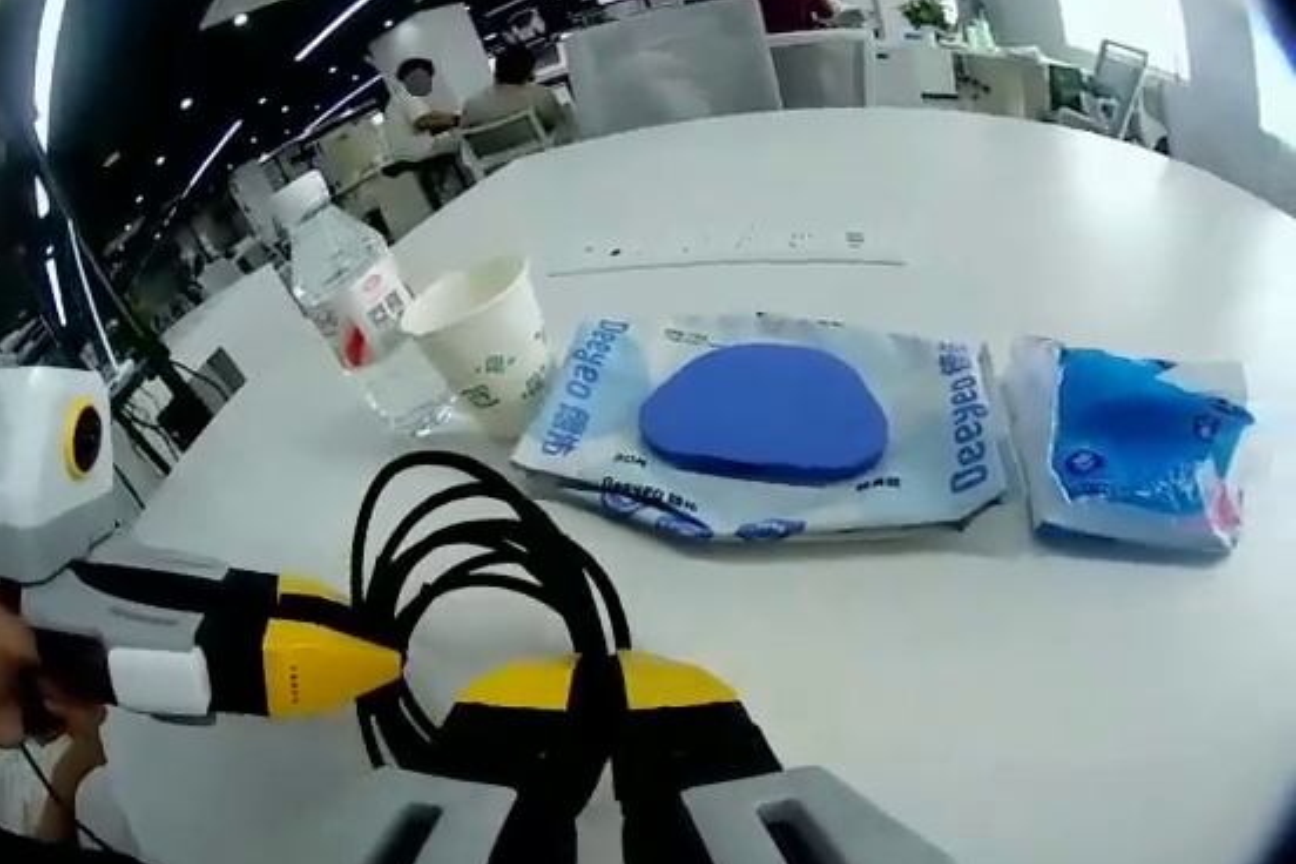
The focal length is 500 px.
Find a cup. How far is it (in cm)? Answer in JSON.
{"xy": [480, 320], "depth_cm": 23.0}
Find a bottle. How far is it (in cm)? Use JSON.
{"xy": [343, 278], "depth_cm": 24.4}
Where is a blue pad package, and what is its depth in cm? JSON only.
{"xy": [757, 412], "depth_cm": 21.5}
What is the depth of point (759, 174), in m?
0.483
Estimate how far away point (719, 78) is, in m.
0.831
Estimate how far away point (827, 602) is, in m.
0.161
